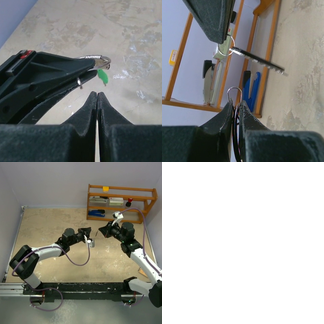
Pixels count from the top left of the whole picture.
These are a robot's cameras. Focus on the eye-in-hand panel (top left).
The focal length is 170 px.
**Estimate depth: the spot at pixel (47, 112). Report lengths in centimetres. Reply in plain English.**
From the lens, the spot at pixel (47, 112) is about 48.5 centimetres away.

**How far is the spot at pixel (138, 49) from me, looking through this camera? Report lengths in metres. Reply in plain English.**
Seen from the camera, the spot at pixel (138, 49) lies at a depth of 0.425 metres.

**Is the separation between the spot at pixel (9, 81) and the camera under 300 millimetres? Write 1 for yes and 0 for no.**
1

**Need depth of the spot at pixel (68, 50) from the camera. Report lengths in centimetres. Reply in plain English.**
From the viewpoint of this photo, the spot at pixel (68, 50) is 54.5 centimetres away.

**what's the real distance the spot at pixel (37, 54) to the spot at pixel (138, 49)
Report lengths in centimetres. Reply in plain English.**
In the real scene, the spot at pixel (37, 54) and the spot at pixel (138, 49) are separated by 29.1 centimetres, point to point.

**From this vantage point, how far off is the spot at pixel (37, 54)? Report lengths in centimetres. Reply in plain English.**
The spot at pixel (37, 54) appears at a camera distance of 22.8 centimetres.

